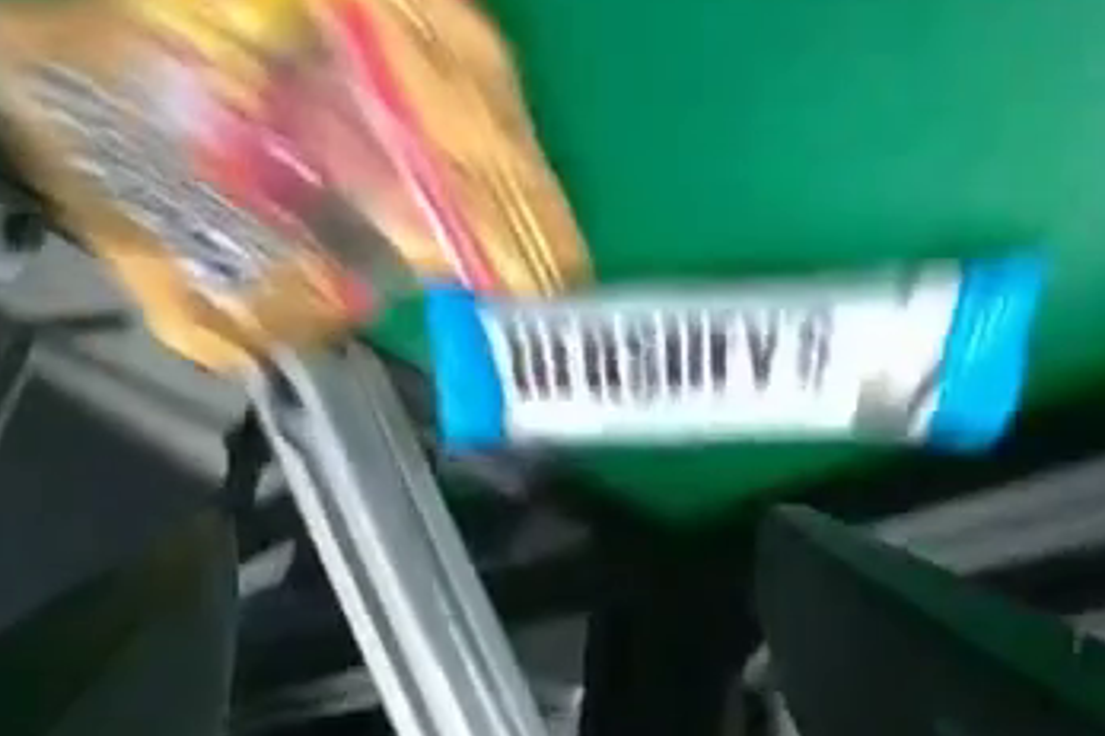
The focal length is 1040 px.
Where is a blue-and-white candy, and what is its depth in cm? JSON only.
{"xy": [734, 358], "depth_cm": 17.6}
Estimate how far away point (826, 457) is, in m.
0.20
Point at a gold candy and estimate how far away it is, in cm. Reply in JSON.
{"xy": [256, 103], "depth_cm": 14.7}
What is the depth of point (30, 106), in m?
0.16
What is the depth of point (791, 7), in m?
0.13
